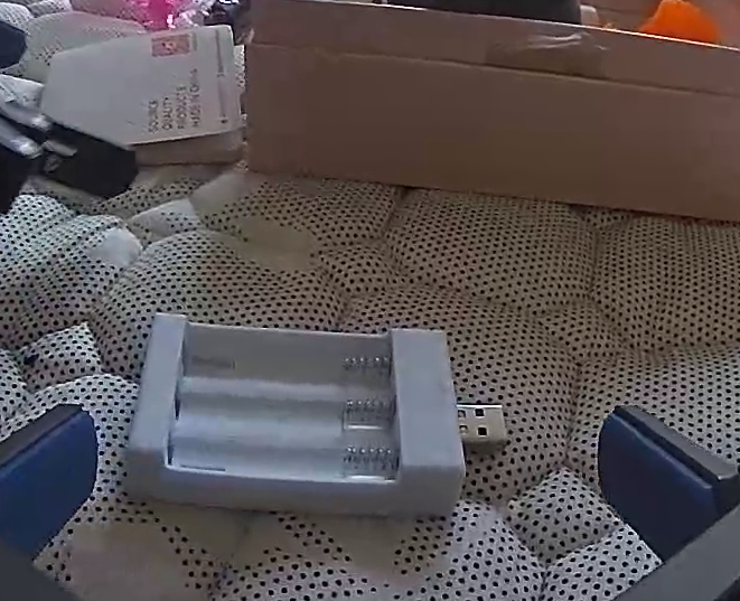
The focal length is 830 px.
Can you tell how far the point at 462,379 is from the camera? (in cm) Just the number.
22.3
Which is the more distant of the point at 545,194 and the point at 393,375?
point at 545,194
How far is the point at 194,106 from me, looking through this camera? (in cm) Just the number.
30.5
Between the point at 322,589 and the point at 111,265, which is at greater depth?
point at 111,265
Kindly provide the distance between the point at 194,106 and the point at 462,379. (in cm) Just the number.
15.4
